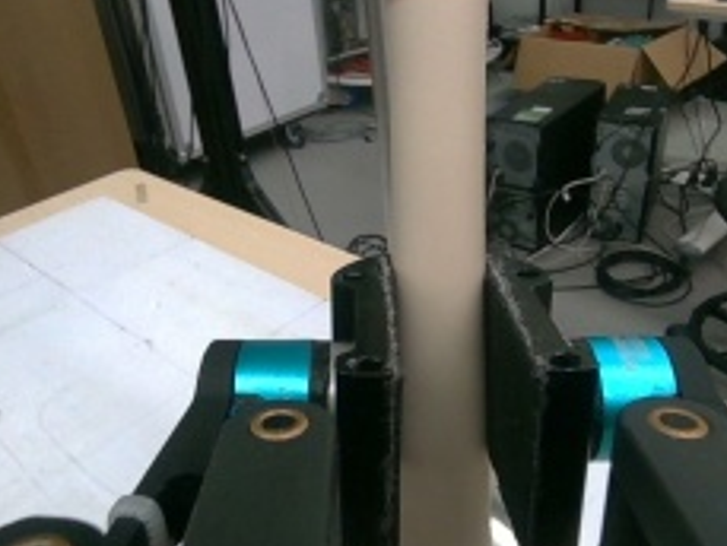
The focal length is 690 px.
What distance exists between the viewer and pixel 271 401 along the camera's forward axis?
0.070 meters

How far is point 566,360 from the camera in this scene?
75 millimetres

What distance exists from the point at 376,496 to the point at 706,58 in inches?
113.61

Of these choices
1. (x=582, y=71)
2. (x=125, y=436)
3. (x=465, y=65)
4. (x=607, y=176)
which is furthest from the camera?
(x=582, y=71)

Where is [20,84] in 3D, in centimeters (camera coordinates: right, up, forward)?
(-95.2, 52.5, 192.3)

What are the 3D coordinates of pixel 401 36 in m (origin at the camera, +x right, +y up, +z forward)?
(0.005, 0.031, 0.092)

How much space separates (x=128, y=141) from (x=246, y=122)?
18.15 inches

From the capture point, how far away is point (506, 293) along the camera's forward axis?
91mm

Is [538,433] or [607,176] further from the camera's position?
[607,176]

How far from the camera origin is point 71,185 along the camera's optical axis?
2.112 metres

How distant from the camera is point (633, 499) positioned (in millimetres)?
63

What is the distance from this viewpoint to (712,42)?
8.817 feet

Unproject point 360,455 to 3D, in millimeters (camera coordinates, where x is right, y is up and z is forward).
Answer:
(0, -20, 77)

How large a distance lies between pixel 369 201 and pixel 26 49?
1.082 m

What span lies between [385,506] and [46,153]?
219.2cm

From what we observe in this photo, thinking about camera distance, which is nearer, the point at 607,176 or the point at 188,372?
the point at 188,372

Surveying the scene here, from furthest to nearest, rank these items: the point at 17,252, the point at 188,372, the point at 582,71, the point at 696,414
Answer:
the point at 582,71 > the point at 17,252 > the point at 188,372 > the point at 696,414

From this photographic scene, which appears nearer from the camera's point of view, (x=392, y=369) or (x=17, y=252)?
(x=392, y=369)

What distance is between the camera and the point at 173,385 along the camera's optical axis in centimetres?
50.5

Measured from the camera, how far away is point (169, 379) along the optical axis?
51.3cm

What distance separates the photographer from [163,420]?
0.472 m

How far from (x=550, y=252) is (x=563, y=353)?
6.059 feet

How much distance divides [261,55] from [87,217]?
191.2 cm
